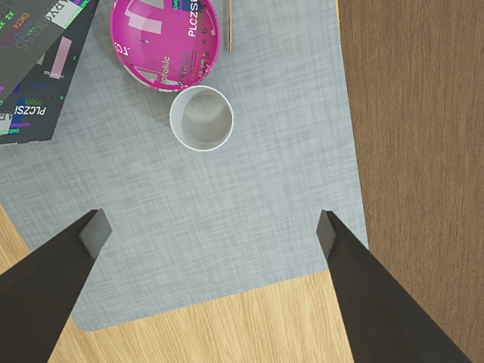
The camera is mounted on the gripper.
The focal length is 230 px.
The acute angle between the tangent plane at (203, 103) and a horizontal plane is 0 deg.
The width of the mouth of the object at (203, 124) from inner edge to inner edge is 2.2in.
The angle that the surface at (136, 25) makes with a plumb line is 58 deg.
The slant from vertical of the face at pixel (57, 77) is 0 deg.
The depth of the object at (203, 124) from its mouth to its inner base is 2.1in.
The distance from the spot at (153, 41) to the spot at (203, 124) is 3.8in.
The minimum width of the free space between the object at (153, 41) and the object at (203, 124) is 0.2in.
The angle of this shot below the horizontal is 74 deg.
